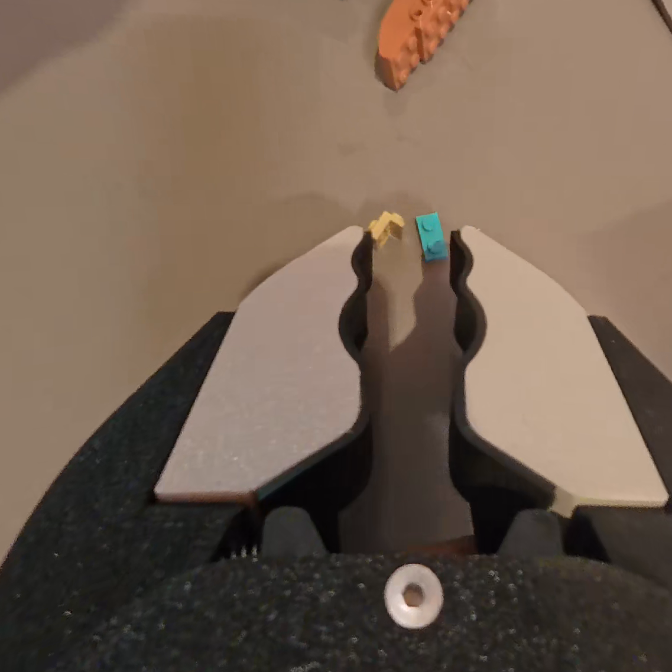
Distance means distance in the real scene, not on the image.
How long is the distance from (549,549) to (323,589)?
2.7cm

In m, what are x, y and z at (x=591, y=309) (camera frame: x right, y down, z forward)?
(0.089, -0.009, 0.153)

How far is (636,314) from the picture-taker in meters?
0.150

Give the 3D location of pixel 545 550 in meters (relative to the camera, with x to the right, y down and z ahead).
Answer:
(0.026, 0.025, 0.058)

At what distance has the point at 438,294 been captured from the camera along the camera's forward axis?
0.160 meters

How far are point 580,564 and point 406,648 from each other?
0.021m

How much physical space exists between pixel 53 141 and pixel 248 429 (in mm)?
161

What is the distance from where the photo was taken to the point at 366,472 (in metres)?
0.081

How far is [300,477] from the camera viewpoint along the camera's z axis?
0.070 meters

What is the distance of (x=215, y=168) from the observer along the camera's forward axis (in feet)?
0.571

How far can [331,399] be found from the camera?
0.079 metres

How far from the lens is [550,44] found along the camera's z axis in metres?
0.162

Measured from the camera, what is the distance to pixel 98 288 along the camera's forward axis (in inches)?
6.86

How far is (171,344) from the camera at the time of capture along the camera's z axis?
16.9 centimetres

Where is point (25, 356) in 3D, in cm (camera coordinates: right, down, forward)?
(-9.7, 0.4, 17.5)
